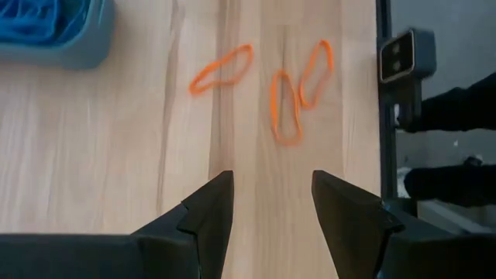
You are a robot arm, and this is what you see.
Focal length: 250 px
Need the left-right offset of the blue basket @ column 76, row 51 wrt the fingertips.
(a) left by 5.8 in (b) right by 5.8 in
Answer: a
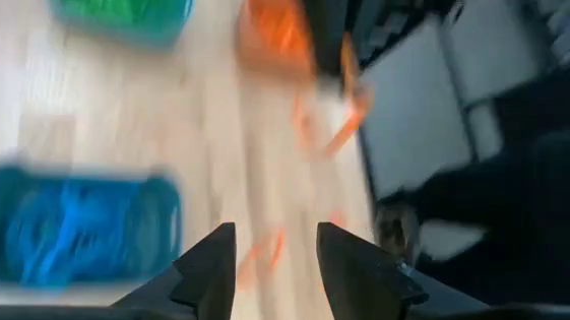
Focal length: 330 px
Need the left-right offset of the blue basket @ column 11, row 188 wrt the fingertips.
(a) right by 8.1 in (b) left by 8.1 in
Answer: b
